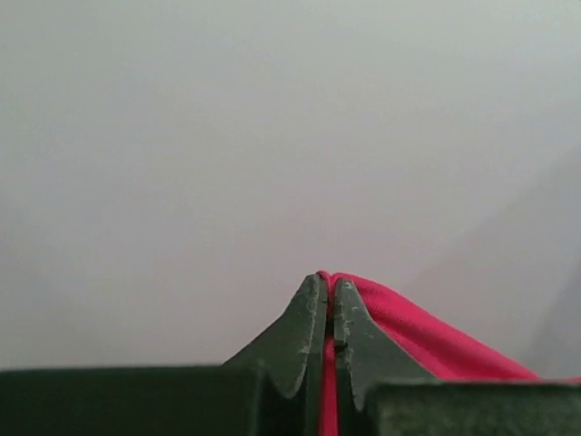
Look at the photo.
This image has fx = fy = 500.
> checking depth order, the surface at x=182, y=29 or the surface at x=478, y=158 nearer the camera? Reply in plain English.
The surface at x=182, y=29 is closest.
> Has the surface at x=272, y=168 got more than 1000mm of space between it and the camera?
No.
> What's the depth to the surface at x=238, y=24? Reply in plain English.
It's roughly 491mm from the lens.
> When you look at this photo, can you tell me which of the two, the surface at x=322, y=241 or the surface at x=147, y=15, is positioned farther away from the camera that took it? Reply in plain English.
The more distant is the surface at x=322, y=241.
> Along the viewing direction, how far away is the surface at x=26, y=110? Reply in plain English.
The surface at x=26, y=110 sits about 447mm away.
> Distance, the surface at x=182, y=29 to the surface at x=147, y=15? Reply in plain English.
Close to 32mm.
